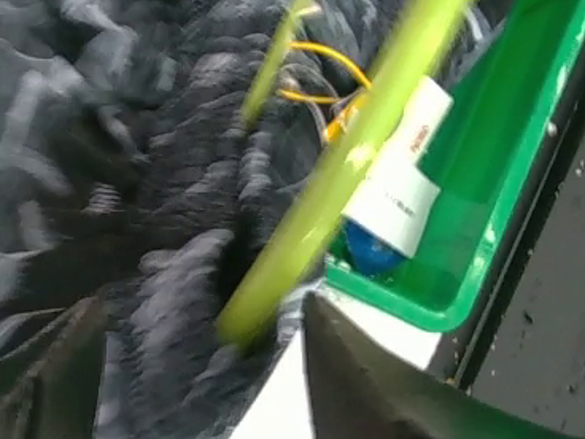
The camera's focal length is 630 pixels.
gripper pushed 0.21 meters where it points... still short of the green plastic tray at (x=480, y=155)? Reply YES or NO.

NO

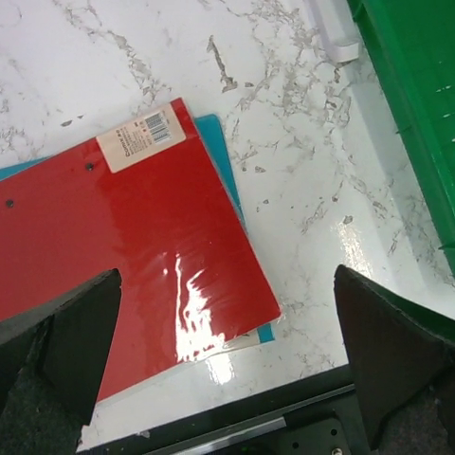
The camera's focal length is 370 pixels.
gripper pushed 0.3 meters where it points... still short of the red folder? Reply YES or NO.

NO

